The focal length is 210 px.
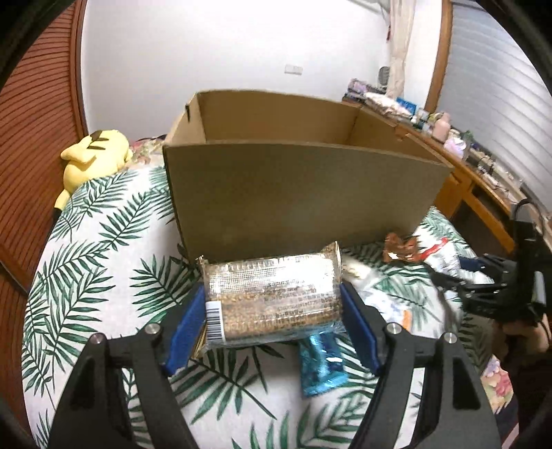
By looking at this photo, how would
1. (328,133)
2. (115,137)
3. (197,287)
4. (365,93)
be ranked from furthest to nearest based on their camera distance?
(365,93) → (115,137) → (328,133) → (197,287)

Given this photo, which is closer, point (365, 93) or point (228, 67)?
point (228, 67)

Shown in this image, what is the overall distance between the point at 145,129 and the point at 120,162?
110.6 centimetres

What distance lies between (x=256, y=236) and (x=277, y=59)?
6.416ft

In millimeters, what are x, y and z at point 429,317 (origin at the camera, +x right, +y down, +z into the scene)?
(173, 98, 175)

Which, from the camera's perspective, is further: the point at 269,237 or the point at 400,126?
the point at 400,126

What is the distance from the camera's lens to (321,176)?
14.8 centimetres

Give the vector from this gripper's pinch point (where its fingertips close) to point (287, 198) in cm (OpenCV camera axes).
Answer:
(1.0, -5.8, 2.6)

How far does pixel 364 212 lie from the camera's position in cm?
19.5

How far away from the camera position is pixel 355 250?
0.235 m

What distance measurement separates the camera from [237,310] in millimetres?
98

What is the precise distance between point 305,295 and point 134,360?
86 mm

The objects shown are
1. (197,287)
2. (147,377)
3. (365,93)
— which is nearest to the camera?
(147,377)

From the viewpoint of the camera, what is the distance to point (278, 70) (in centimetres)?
152.0

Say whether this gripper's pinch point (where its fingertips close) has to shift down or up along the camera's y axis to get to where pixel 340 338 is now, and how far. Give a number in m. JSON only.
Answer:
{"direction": "down", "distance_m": 0.059}

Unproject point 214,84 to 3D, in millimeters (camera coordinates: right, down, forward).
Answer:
(-514, -1236, 1459)

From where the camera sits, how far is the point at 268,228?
0.575 feet

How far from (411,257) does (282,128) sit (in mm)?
288

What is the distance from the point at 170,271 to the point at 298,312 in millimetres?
138

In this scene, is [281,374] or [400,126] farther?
[400,126]

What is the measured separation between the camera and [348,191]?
167 millimetres

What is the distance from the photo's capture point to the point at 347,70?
1.622m

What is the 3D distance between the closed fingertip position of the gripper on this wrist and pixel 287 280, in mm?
22

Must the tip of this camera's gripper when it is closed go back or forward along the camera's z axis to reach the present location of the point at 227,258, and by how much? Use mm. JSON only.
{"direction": "forward", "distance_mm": 62}

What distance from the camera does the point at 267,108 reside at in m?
0.309

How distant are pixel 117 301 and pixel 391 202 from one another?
28.6 cm

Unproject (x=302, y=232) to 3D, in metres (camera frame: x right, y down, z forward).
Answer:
(0.025, 0.003, 0.192)
